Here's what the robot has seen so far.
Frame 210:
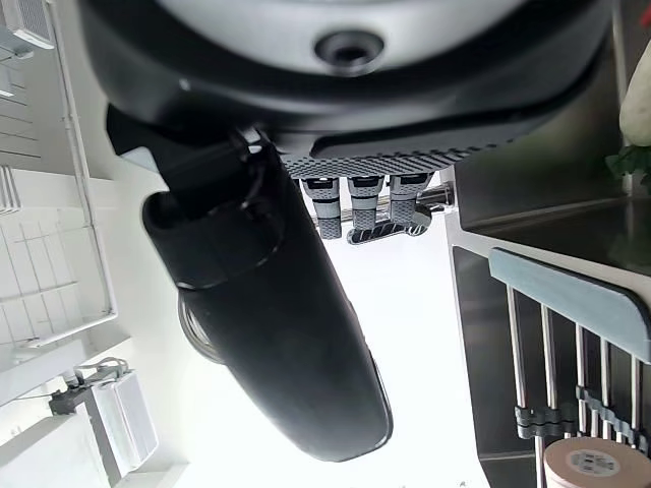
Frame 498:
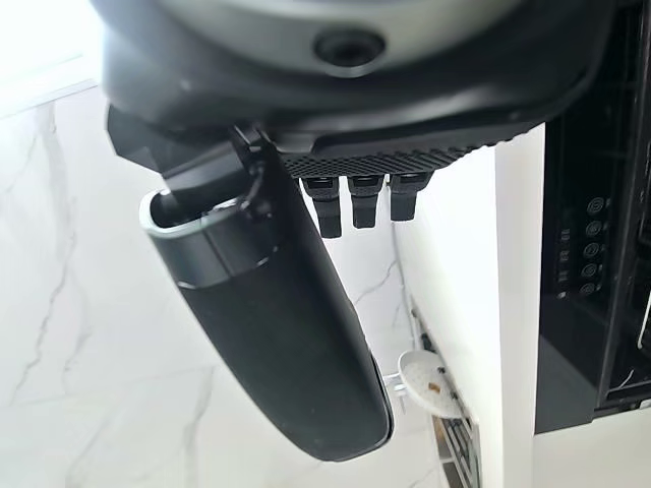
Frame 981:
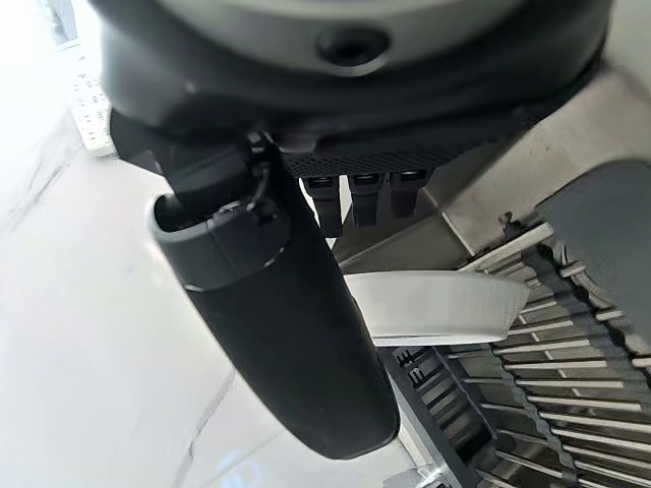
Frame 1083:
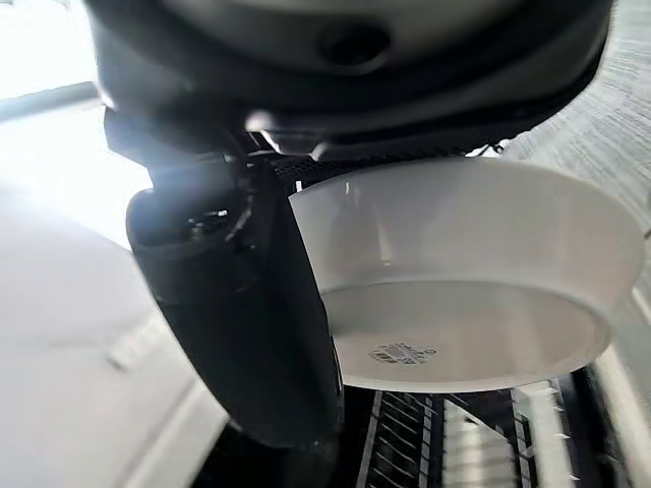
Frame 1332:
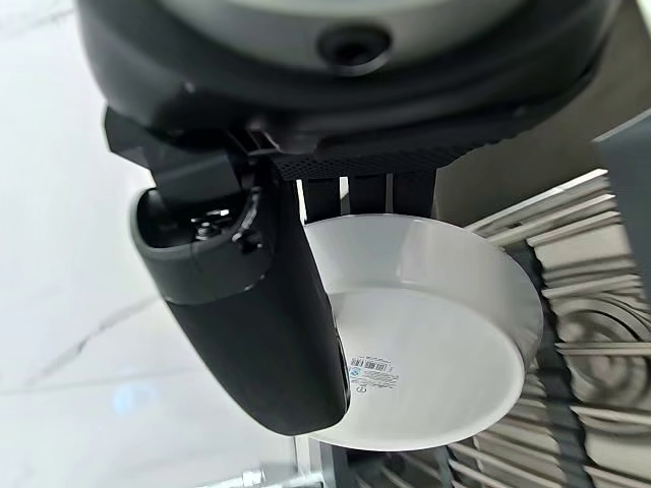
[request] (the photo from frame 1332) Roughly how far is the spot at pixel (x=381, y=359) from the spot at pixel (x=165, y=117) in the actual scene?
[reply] Approximately 0.129 meters.
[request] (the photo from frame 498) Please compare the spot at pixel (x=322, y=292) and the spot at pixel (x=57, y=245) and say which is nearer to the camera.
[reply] The spot at pixel (x=322, y=292).
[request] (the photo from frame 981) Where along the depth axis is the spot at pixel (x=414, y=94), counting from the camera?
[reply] Approximately 0.050 meters.
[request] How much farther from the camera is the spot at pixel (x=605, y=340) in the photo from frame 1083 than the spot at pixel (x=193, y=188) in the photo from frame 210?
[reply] 0.056 meters.
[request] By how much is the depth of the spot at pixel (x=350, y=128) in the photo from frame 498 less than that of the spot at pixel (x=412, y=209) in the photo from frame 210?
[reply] 0.106 meters.
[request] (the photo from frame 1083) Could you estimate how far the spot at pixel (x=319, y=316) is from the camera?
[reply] Approximately 0.077 meters.
